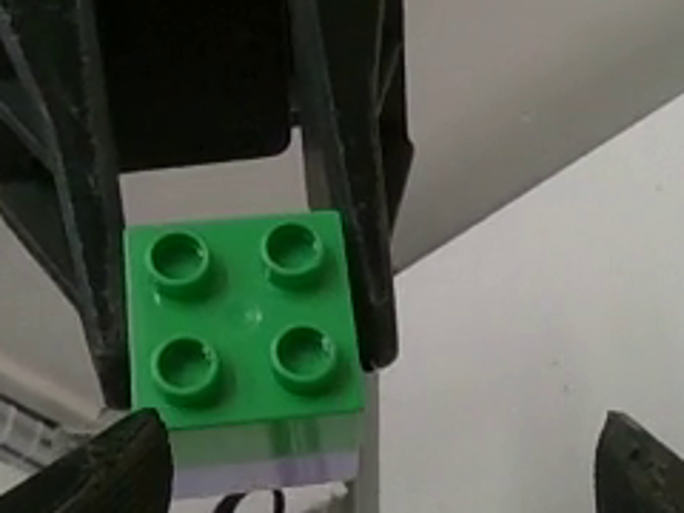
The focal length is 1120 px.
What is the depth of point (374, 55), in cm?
18.2
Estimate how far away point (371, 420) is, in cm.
73.4
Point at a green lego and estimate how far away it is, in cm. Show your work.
Pixel: (246, 366)
Endpoints: (233, 221), (256, 485)
Span in pixels = √((256 − 233)² + (485 − 221)²) = 265 px
Real span ≈ 4.0 cm
Depth = focal length × real span / span in pixels = 1120 × 4.0 / 265 = 16.9 cm
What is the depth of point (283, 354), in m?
0.156
